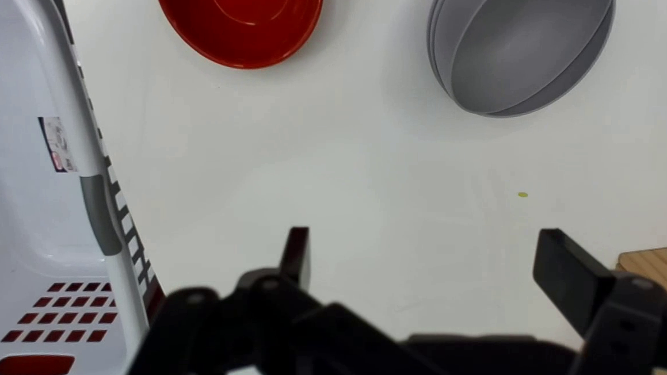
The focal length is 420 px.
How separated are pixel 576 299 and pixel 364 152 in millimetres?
427

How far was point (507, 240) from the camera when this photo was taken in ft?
2.02

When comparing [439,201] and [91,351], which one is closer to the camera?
[439,201]

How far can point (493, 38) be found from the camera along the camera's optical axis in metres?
0.45

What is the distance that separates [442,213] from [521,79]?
0.21 metres

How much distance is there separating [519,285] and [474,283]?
0.241ft

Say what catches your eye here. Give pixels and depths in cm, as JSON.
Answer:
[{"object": "white laundry basket", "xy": [65, 90], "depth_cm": 50.6}]

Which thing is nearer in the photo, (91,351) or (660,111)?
(660,111)

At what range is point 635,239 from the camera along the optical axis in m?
0.61

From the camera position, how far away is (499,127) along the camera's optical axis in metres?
0.53

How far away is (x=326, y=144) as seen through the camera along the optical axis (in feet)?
1.78

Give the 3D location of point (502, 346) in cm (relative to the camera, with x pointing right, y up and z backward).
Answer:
(3.8, -3.6, -9.3)

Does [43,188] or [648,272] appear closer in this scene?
[648,272]

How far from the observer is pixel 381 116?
525mm

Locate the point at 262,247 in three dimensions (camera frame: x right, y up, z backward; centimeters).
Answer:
(-10.4, -8.8, -61.9)

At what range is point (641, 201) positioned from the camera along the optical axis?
0.58 m

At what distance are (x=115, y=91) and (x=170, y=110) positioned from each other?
64 mm

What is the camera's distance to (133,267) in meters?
0.63
